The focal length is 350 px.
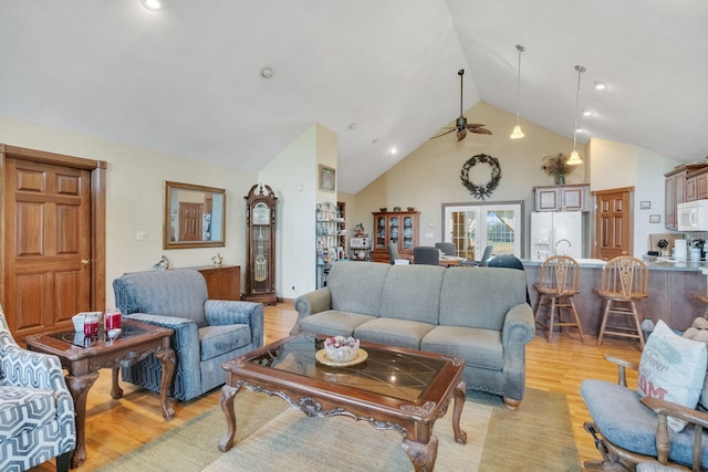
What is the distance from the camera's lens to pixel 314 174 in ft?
18.6

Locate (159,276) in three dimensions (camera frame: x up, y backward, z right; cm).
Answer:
(-35, -293, -164)

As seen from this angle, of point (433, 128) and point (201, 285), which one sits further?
point (433, 128)

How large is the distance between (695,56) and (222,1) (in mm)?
4158

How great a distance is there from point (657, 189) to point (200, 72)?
675cm

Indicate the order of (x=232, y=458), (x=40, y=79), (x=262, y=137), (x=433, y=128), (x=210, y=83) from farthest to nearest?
(x=433, y=128)
(x=262, y=137)
(x=210, y=83)
(x=40, y=79)
(x=232, y=458)

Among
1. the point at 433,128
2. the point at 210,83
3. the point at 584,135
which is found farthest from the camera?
the point at 433,128

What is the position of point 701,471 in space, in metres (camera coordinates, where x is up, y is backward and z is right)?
(-0.93, -1.36, 1.37)

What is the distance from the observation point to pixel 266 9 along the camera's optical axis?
3.41m

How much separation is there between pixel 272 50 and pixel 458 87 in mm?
4363

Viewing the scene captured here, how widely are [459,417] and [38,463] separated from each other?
84.3 inches

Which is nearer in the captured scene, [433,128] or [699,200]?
[699,200]

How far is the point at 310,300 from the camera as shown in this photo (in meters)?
3.37

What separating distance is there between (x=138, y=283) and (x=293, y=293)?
3.32m

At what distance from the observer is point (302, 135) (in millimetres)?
5781

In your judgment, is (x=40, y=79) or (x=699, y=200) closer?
(x=40, y=79)

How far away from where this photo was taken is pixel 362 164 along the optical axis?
7988 mm

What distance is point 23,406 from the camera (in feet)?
5.14

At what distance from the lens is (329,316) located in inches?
127

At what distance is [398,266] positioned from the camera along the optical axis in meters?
3.51

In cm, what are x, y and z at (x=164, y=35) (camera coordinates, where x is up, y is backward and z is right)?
(188, -325, -178)

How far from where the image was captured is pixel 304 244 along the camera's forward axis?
5.82m

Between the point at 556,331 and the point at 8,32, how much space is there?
20.2ft
